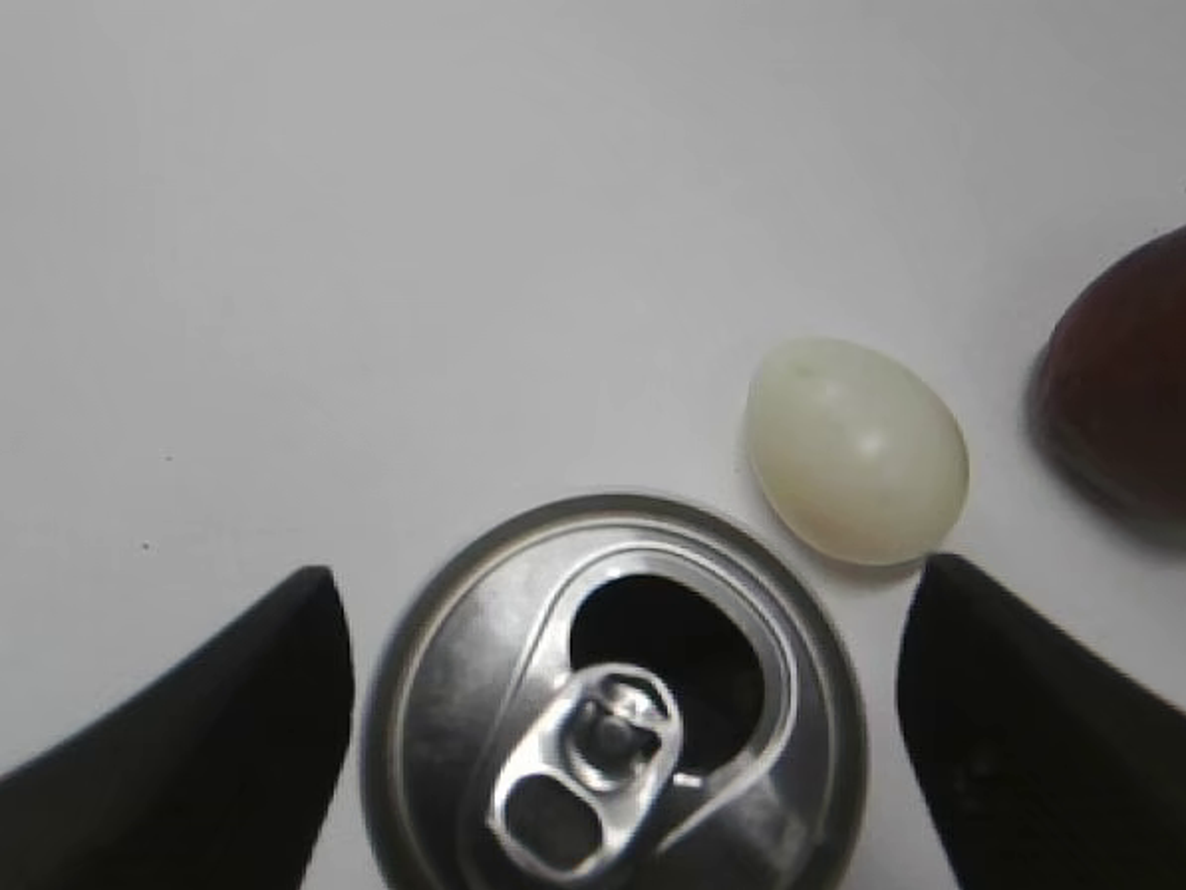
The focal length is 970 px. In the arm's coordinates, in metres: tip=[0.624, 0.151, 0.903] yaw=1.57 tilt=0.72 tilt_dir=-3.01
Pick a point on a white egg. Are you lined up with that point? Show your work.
White egg: pixel (859, 447)
Spot straight below the gripper: (681, 684)
Offset right in the picture ≈ 0.042 m
Offset up in the picture ≈ 0.048 m
Picture right, in the arm's axes = (cos(yaw), sin(yaw)) = (cos(1.57), sin(1.57)) = (0.001, 1.000)
Picture up, in the arm's axes = (-sin(yaw), cos(yaw)) = (-1.000, 0.001)
Move = offset right × picture right + offset up × picture up = 0.042 × (0.001, 1.000) + 0.048 × (-1.000, 0.001) = (-0.048, 0.042) m
New position = tip + move = (0.624, 0.151) + (-0.048, 0.042) = (0.576, 0.193) m
Distance to move = √((-0.048)² + 0.042²) = 0.064 m
Lined up (within 0.02 m)? 0.064 ≥ 0.02, so no
